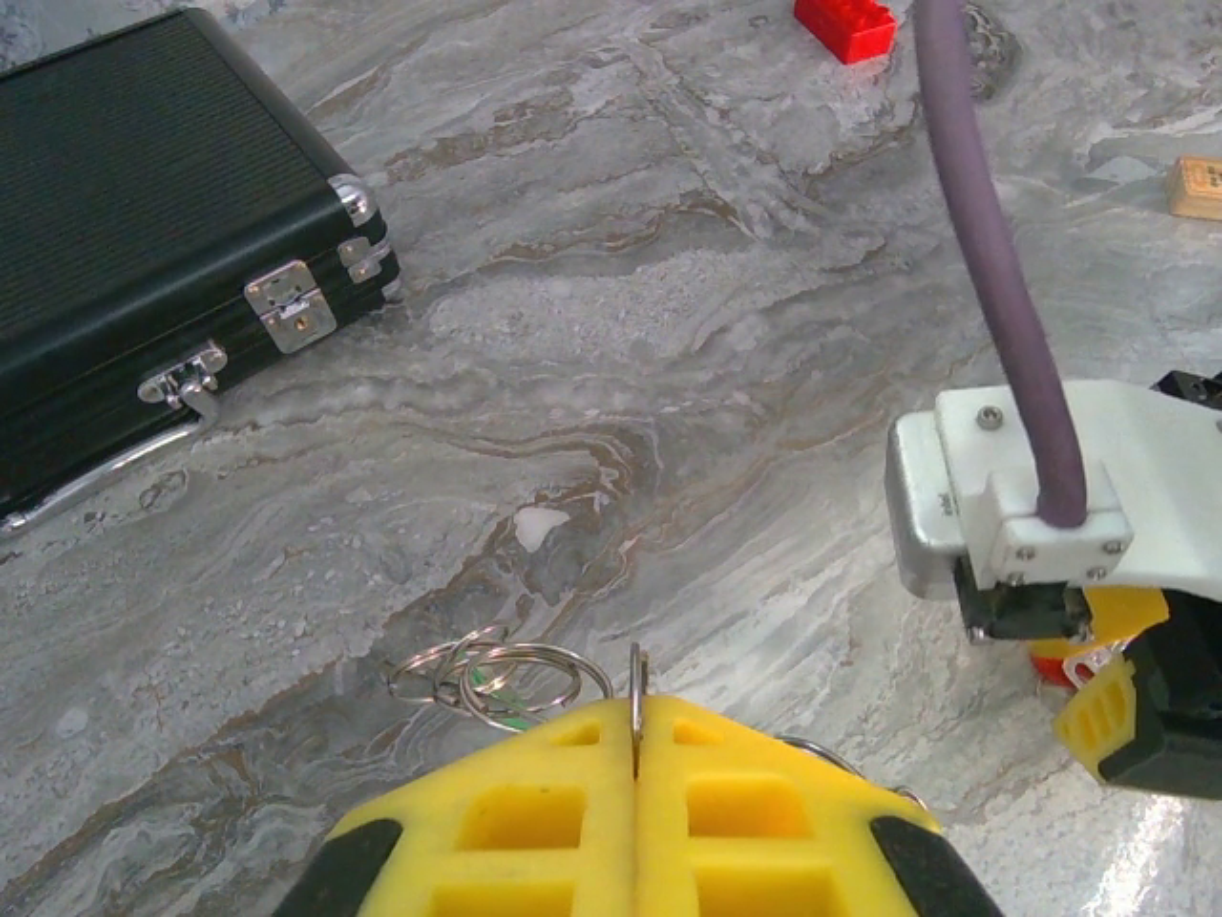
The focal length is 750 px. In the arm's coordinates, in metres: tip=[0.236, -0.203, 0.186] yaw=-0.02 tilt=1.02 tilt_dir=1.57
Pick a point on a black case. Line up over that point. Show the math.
Black case: pixel (188, 234)
Where the gripper would land: (650, 865)
Gap right in the image: about -0.176 m
Gap up in the image: about 0.214 m
Image right, in the arm's axes = (cos(yaw), sin(yaw)) = (cos(-0.02), sin(-0.02)) = (1.000, -0.020)
Image up, in the arm's axes = (-sin(yaw), cos(yaw)) = (0.020, 1.000)
Move = gap right * image right + gap up * image up = -0.176 * (1.000, -0.020) + 0.214 * (0.020, 1.000) = (-0.172, 0.218) m
Goal = tip + move = (0.236, -0.203) + (-0.172, 0.218) = (0.064, 0.015) m
Distance to move = sqrt((-0.172)^2 + 0.218^2) = 0.278 m
Lined up before moving (within 0.02 m)? 0.278 >= 0.02, so no
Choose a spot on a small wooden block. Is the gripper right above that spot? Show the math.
Small wooden block: pixel (1190, 199)
Where the gripper would land: (650, 865)
Gap right in the image: about 0.274 m
Gap up in the image: about 0.287 m
Image right, in the arm's axes = (cos(yaw), sin(yaw)) = (cos(-0.02), sin(-0.02)) = (1.000, -0.020)
Image up, in the arm's axes = (-sin(yaw), cos(yaw)) = (0.020, 1.000)
Move = gap right * image right + gap up * image up = 0.274 * (1.000, -0.020) + 0.287 * (0.020, 1.000) = (0.280, 0.282) m
Goal = tip + move = (0.236, -0.203) + (0.280, 0.282) = (0.516, 0.079) m
Distance to move = sqrt(0.280^2 + 0.282^2) = 0.397 m
Lined up (within 0.02 m)? 0.397 >= 0.02, so no
